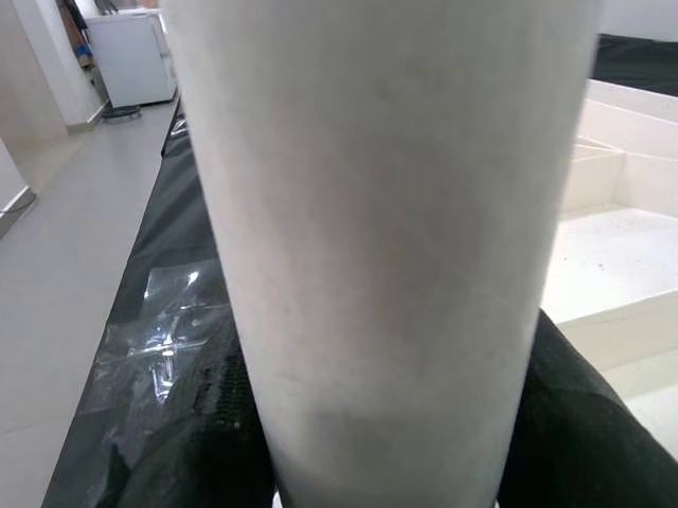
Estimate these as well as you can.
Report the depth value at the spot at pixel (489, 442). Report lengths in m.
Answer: 0.058 m
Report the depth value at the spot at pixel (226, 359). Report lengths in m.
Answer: 0.065 m
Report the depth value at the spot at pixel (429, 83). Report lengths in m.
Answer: 0.040 m
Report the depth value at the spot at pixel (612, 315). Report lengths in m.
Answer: 0.184 m
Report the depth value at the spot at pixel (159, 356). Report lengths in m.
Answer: 0.218 m
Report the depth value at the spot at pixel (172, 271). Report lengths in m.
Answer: 0.277 m
